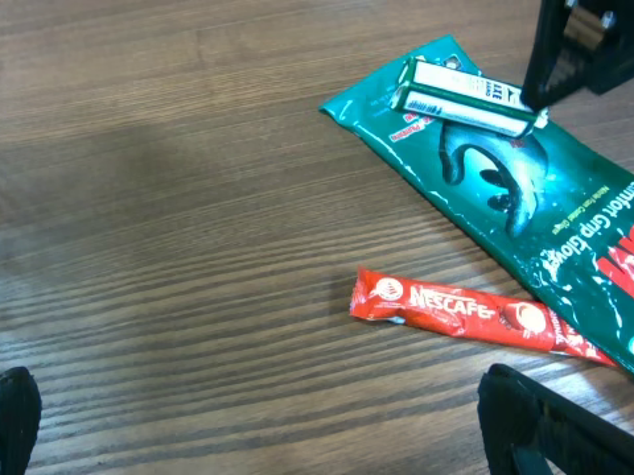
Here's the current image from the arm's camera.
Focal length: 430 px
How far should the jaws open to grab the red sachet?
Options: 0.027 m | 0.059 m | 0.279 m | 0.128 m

0.027 m

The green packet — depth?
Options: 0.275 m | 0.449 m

0.275 m

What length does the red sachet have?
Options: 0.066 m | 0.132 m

0.132 m

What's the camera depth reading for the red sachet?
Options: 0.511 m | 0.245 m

0.245 m

